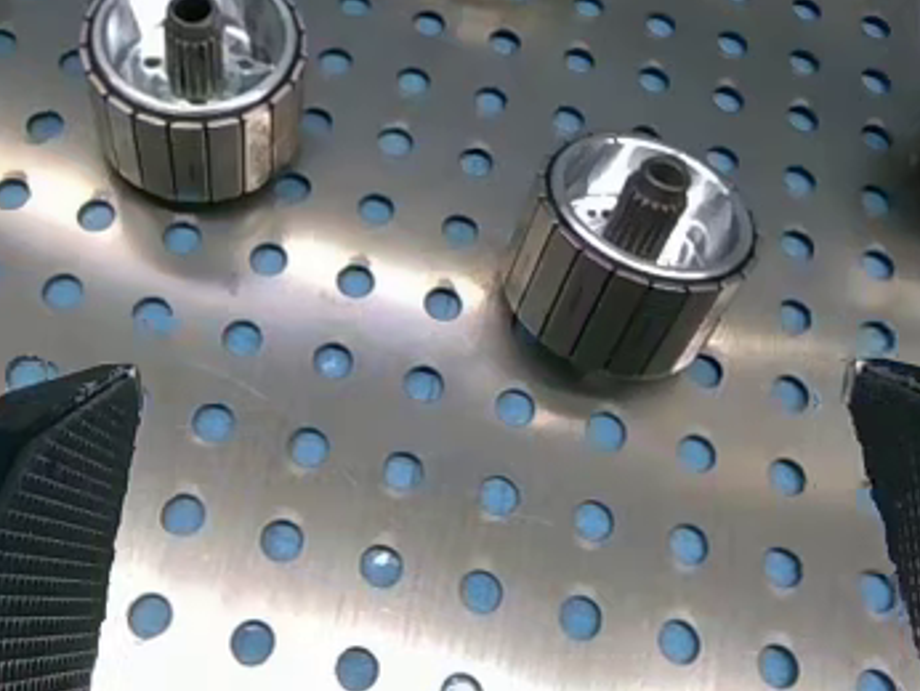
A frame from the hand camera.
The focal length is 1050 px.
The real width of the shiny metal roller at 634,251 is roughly 1.3 inches.
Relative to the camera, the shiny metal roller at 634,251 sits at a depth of 6.4 inches.
